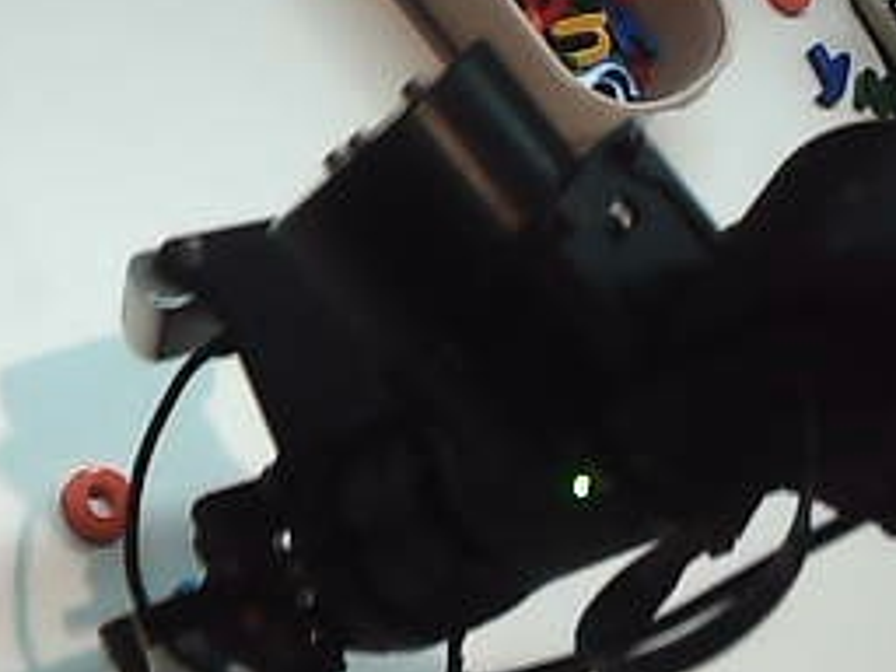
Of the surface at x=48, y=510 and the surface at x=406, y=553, the surface at x=48, y=510 is lower.
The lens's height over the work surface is 44.9cm.
